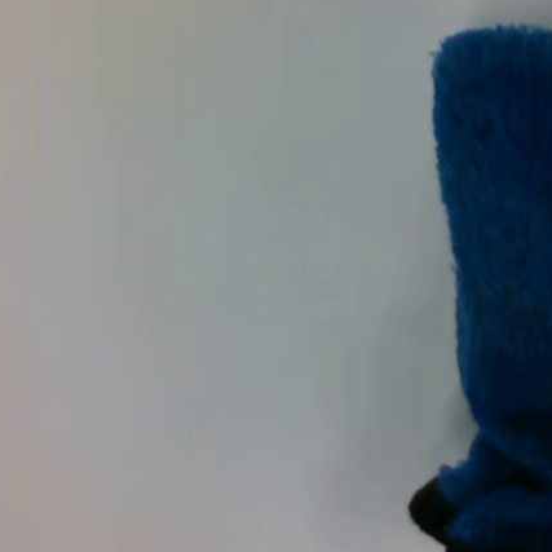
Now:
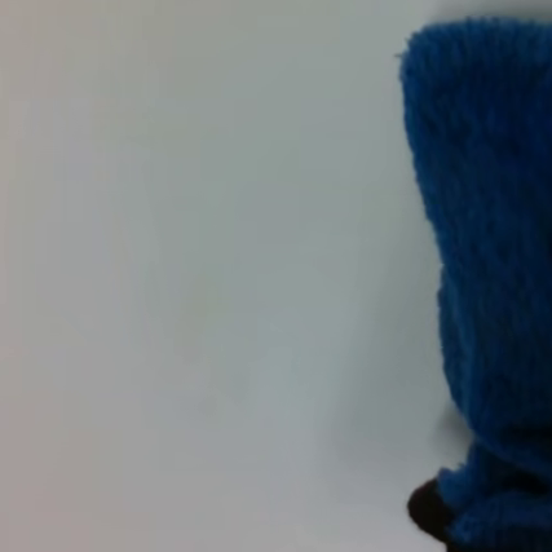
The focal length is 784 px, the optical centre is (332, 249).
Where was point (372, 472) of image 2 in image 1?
out of view
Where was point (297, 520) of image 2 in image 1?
out of view
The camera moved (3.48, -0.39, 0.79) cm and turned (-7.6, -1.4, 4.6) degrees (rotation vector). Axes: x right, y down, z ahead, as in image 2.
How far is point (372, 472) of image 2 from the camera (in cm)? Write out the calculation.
In image 1: out of view, so can't triangulate
Depth by eye ≈ 15.5 cm
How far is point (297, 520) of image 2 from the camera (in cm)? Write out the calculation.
In image 1: out of view, so can't triangulate
Depth by eye ≈ 16.2 cm
